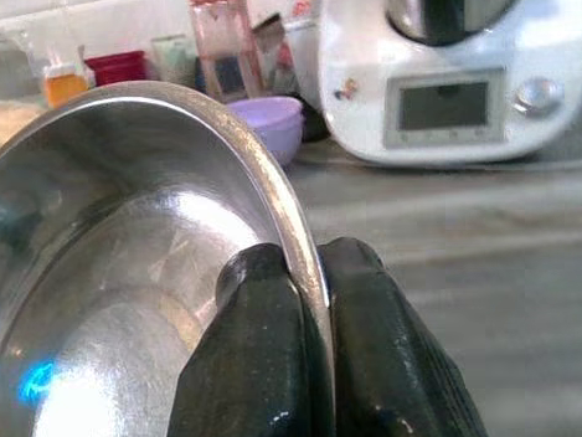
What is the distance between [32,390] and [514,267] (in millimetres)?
305

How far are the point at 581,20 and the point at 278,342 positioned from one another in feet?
1.853

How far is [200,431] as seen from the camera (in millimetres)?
56

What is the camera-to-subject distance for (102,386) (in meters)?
0.144

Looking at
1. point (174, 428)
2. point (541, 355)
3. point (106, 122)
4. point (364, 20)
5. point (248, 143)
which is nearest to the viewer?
point (174, 428)

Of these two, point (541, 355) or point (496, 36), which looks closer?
point (541, 355)

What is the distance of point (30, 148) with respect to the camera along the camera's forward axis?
0.146 meters

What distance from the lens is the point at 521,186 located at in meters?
0.470

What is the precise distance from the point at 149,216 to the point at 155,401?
55 millimetres

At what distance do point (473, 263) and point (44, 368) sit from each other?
0.955 feet

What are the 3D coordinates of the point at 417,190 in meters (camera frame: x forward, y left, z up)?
(0.504, -0.126, 0.027)

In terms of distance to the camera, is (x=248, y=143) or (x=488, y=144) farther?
(x=488, y=144)

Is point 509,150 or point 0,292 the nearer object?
point 0,292

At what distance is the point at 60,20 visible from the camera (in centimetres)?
90.1

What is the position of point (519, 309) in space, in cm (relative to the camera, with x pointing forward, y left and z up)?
(30.3, -13.8, -5.5)

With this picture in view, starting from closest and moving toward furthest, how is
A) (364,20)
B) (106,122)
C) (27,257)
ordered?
(106,122) → (27,257) → (364,20)

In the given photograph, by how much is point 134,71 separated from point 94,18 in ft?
0.464

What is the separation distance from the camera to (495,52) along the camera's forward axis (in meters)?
0.526

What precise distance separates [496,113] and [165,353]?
0.464 metres

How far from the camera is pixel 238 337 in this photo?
66 millimetres

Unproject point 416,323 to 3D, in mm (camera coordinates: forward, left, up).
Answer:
(69, -17, -15)

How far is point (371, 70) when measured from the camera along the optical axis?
57.2 cm

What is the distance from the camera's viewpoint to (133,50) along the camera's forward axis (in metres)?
0.890
